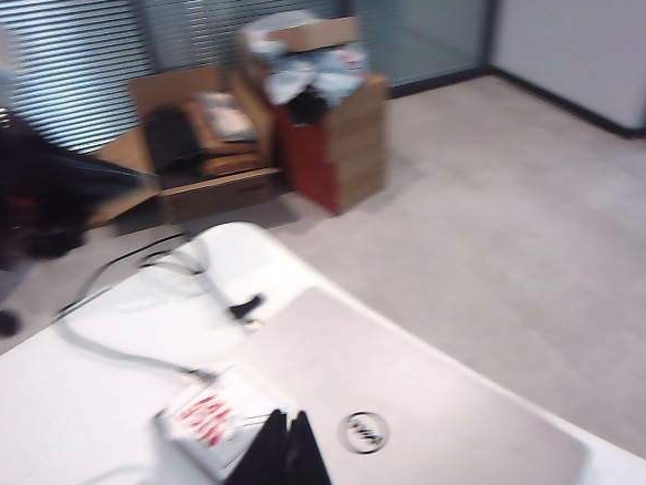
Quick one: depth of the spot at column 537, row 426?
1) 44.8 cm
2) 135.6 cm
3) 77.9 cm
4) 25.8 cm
1) 44.8 cm
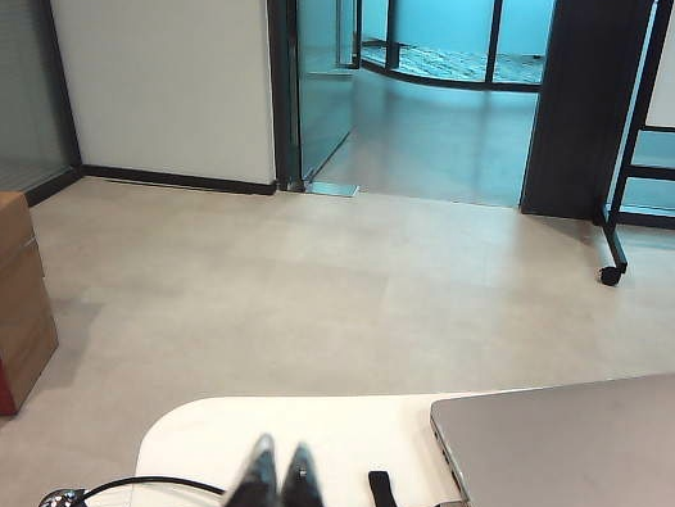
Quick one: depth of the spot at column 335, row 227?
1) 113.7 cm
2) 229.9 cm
2) 229.9 cm
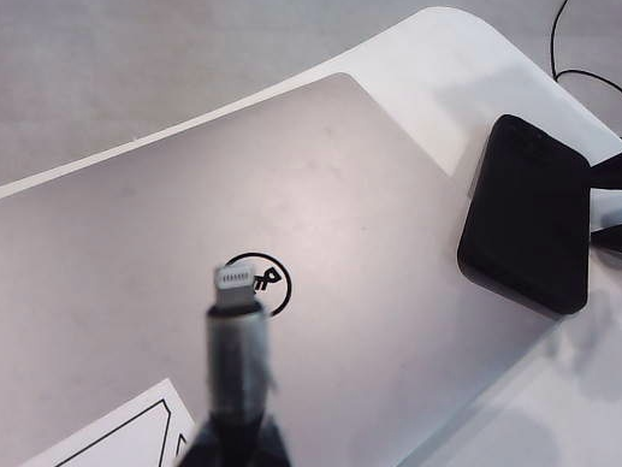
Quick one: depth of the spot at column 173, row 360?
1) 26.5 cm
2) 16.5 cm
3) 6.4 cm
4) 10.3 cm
1) 26.5 cm
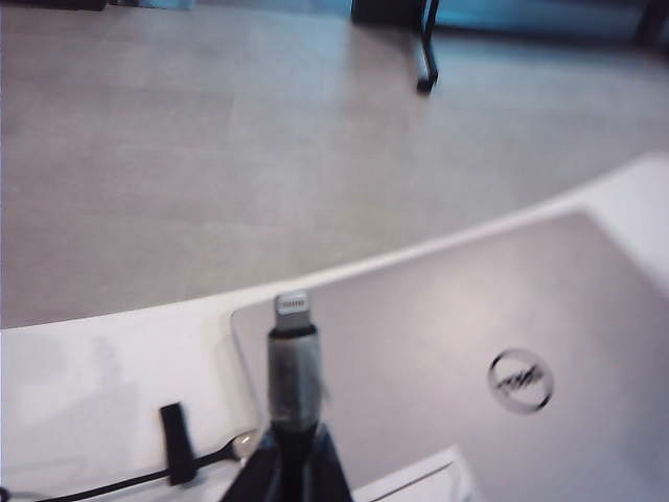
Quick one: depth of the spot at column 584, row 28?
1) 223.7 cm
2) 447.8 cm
1) 223.7 cm
